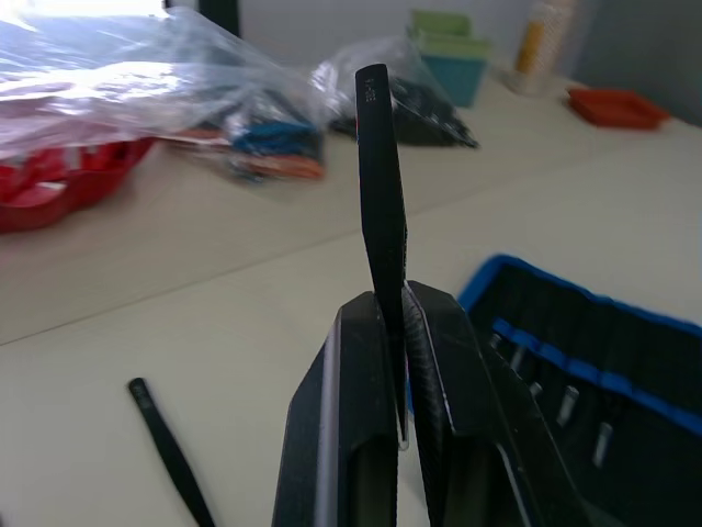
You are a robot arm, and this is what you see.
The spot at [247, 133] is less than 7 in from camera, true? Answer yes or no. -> no
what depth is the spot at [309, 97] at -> ~17.4 in
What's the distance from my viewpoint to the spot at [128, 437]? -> ~7.4 in
